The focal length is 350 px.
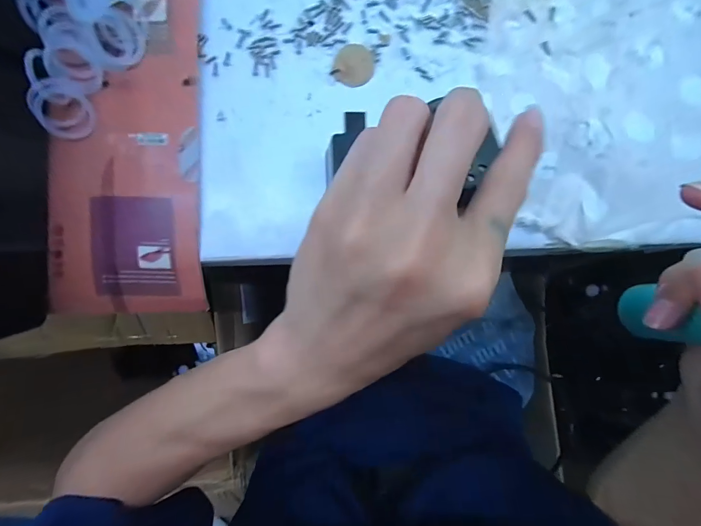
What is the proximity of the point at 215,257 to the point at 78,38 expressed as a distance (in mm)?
176

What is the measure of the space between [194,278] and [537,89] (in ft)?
0.924

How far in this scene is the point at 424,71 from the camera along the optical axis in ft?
0.820

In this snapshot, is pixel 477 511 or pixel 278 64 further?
pixel 477 511

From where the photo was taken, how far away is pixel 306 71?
25.4cm

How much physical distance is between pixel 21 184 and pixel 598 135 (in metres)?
0.400

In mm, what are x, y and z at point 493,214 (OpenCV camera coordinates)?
(50, -17, 122)

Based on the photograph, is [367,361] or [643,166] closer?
[367,361]

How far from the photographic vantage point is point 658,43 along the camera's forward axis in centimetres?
23.6

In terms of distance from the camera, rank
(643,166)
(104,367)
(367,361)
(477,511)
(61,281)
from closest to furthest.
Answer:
(367,361)
(643,166)
(61,281)
(477,511)
(104,367)

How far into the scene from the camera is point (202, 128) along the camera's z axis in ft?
0.849

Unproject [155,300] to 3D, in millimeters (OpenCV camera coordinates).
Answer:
(-156, 30, 281)

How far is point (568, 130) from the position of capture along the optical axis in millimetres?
234

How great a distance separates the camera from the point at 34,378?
64.6cm

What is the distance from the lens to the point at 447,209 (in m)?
0.111

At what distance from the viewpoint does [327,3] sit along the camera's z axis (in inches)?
9.81

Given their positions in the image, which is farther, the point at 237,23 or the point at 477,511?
the point at 477,511

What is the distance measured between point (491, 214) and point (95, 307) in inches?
12.00

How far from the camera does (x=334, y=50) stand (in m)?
0.252

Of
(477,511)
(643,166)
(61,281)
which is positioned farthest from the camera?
(477,511)

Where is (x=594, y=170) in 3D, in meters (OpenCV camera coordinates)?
(0.168, -0.063, 0.240)

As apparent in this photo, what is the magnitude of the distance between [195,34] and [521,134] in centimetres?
24.0

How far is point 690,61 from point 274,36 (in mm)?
286
